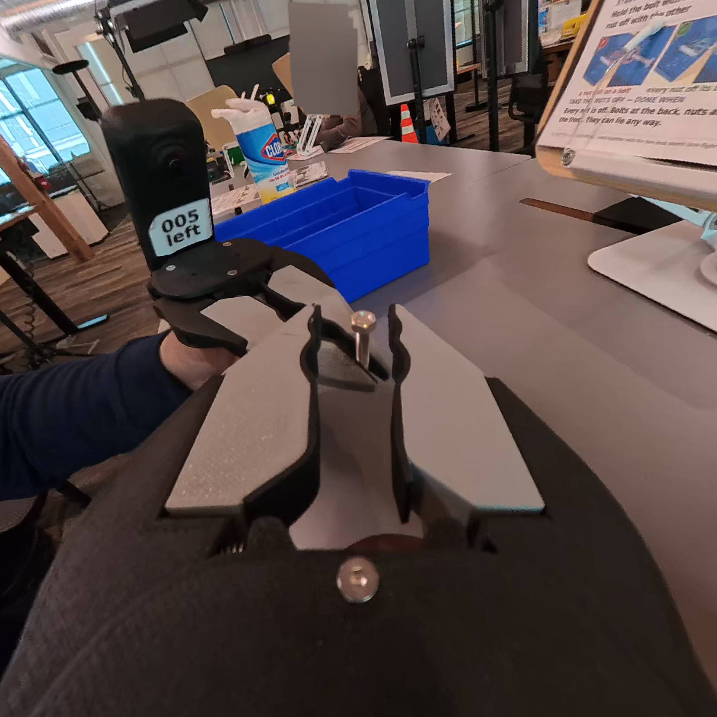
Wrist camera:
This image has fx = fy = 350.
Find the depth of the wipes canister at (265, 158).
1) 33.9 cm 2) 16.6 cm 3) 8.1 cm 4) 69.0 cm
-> 4
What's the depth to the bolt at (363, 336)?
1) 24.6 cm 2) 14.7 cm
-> 2
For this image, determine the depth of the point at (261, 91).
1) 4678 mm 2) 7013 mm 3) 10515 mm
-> 1
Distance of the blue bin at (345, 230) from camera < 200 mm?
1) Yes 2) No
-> 2
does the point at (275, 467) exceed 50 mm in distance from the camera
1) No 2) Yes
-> 2
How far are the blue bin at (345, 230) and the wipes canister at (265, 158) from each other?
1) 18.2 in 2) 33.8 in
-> 1
